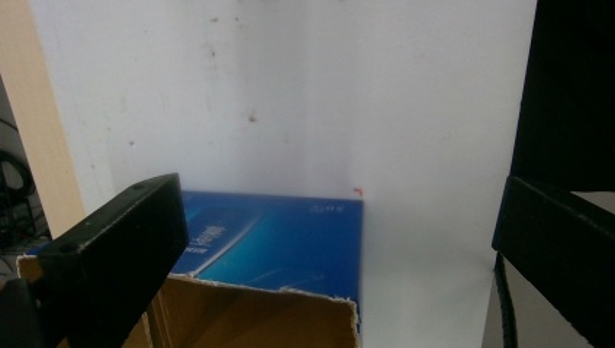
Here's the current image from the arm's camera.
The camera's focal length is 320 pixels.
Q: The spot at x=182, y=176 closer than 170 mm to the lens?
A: Nope
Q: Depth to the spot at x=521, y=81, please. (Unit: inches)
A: Approximately 11.0 in
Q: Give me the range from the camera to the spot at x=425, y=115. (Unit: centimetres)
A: Approximately 30.2 cm
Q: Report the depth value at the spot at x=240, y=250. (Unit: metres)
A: Approximately 0.242 m
